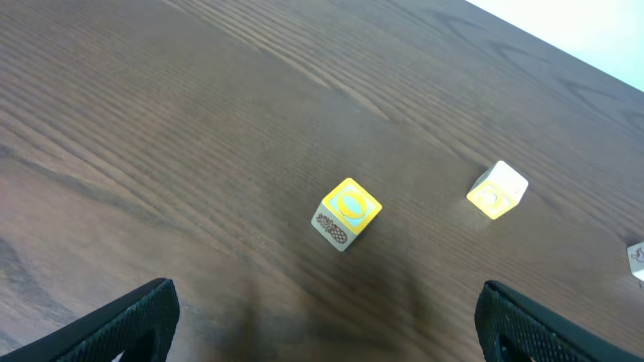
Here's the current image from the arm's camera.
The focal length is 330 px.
- the cube at 349,207 distance to camera: 19.7 centimetres.
- grip width for the cube at 349,207: 3.9 centimetres.
